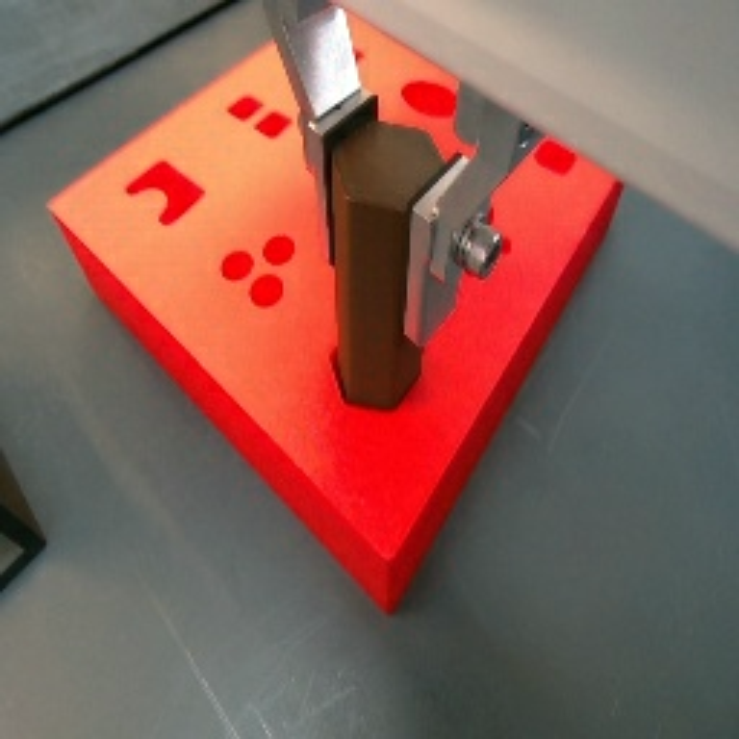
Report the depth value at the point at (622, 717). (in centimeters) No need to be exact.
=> That's 16cm.
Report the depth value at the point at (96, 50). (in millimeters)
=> It's roughly 390mm from the lens.
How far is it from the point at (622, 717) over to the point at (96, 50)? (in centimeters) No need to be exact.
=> Estimated: 50cm.
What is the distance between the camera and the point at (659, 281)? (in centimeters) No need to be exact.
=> 26cm.
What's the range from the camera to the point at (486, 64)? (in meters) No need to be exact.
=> Somewhere near 0.07m.
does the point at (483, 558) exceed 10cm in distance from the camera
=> yes
